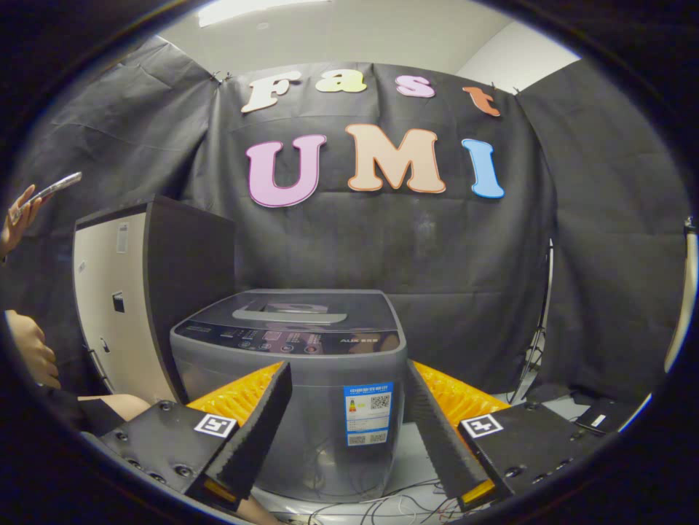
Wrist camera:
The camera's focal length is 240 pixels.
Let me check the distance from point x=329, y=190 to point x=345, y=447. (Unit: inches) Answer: My estimate is 30.0 inches.
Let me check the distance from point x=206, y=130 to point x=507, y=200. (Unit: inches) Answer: My estimate is 49.7 inches.
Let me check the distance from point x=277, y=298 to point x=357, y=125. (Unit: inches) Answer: My estimate is 27.6 inches.
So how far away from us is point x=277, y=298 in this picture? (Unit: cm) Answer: 52.2 centimeters or so.
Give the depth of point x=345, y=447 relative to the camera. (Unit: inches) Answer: About 10.2 inches.
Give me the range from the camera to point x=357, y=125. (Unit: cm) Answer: Approximately 71.0 centimeters.
